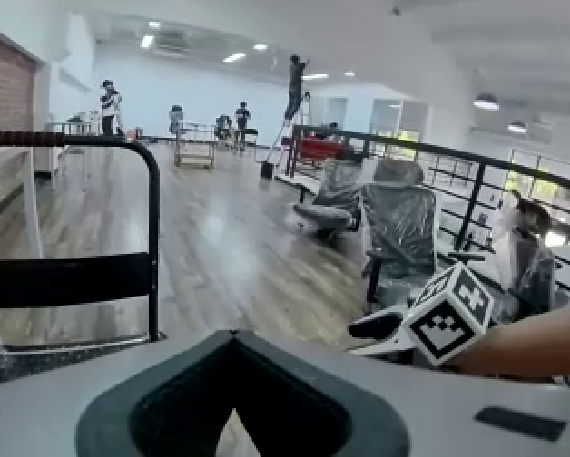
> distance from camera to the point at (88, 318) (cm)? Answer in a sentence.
From the viewpoint of this photo, the point at (88, 318) is 100.3 cm away.
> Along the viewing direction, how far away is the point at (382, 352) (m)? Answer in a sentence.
Seen from the camera, the point at (382, 352) lies at a depth of 0.329 m.
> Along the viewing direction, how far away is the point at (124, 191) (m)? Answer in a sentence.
Measured from the camera, the point at (124, 191) is 2.709 m away.
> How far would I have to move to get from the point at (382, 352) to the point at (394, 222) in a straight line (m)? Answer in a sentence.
The Euclidean distance from the point at (382, 352) to the point at (394, 222) measures 1.435 m.
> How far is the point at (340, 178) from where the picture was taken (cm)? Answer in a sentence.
The distance between the lens and the point at (340, 178) is 265.5 cm.
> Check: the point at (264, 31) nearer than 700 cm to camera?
Yes
